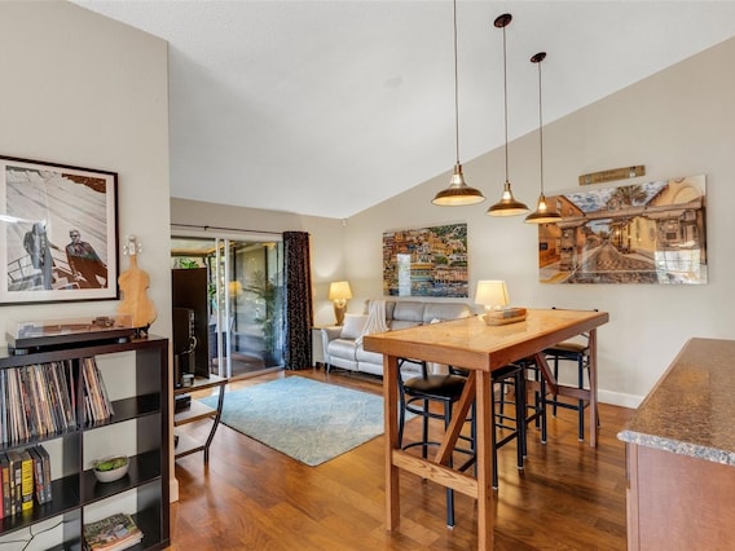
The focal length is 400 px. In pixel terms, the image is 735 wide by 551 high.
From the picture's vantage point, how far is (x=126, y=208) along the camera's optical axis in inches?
90.4

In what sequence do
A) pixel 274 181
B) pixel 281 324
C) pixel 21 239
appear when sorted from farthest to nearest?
1. pixel 281 324
2. pixel 274 181
3. pixel 21 239

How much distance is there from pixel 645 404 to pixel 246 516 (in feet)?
7.14

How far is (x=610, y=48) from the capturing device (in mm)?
3258

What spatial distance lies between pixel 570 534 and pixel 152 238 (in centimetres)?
286

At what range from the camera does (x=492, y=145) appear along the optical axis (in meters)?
4.66

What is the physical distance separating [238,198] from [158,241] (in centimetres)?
275

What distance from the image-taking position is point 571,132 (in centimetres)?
416

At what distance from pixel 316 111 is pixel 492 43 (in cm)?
153

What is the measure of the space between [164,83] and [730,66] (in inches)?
175

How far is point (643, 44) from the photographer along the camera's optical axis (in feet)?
10.7

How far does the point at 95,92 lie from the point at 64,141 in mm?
331

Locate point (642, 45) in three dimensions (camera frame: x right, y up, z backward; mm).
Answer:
(2288, 1911, -3275)

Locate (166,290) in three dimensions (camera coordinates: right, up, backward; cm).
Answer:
(-125, -9, -246)

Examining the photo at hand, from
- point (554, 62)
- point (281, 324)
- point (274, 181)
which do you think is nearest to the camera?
point (554, 62)

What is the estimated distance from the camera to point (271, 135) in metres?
3.78

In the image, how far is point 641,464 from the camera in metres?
1.01

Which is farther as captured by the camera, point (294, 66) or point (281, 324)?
point (281, 324)

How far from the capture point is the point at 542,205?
10.2ft

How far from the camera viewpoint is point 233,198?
5007mm

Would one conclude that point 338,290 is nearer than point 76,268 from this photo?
No

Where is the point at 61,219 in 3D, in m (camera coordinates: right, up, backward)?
(-1.59, 0.29, -2.06)

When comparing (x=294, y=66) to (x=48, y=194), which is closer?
(x=48, y=194)
